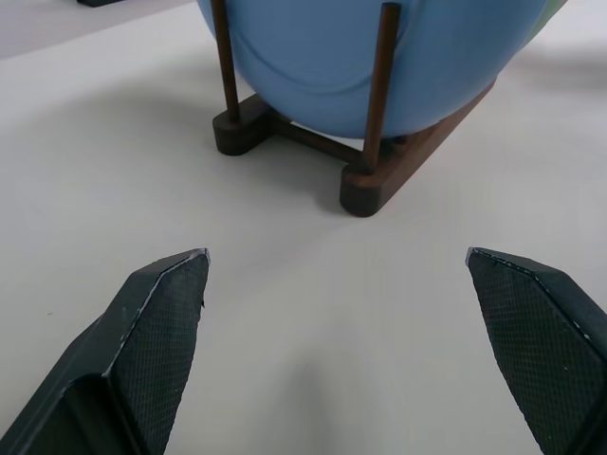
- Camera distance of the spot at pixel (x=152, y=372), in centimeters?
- 6.7 centimeters
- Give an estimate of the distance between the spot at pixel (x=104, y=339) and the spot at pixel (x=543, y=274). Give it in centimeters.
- 8.3 centimeters
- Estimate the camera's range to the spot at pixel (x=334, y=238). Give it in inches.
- 7.8 inches
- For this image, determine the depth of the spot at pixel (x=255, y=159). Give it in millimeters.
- 248 millimeters
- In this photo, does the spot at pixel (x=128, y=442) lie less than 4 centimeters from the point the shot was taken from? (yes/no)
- no
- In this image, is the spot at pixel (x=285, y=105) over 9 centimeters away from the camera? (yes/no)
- yes
